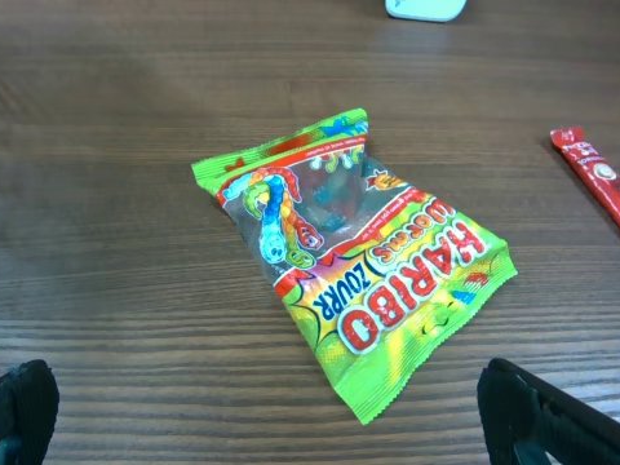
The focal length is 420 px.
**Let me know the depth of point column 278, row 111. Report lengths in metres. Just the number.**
0.351

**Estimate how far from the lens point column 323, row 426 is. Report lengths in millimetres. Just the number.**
218

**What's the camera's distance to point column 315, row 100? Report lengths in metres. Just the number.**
0.368

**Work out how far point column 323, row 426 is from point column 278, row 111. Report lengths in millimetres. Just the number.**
245

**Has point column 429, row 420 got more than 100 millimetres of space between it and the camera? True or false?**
true

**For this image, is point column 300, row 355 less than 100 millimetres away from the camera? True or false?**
false

